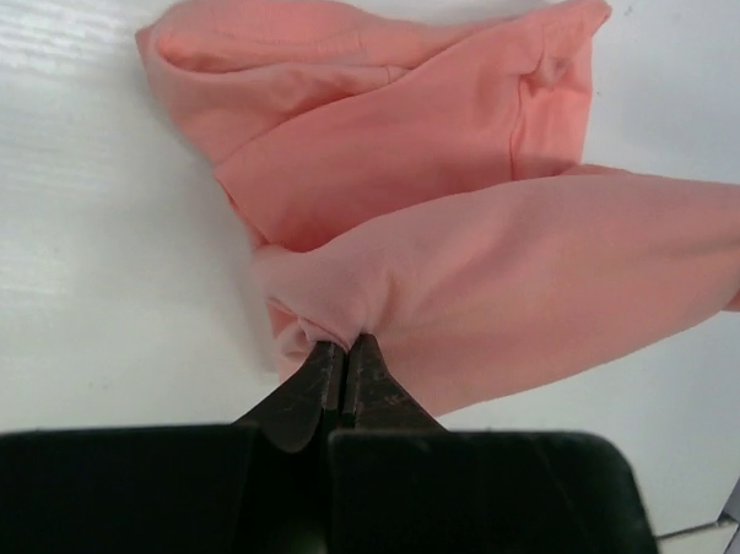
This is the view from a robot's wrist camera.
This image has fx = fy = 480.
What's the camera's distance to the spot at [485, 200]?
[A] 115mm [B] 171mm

B

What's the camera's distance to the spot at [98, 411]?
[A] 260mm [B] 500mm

A

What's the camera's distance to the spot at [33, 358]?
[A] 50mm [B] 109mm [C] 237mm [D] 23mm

C

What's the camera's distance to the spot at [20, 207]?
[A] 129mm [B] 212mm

B

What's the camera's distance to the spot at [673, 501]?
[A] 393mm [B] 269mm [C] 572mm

C

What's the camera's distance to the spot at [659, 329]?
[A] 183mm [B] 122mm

A

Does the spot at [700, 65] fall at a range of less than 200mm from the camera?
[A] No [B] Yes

A

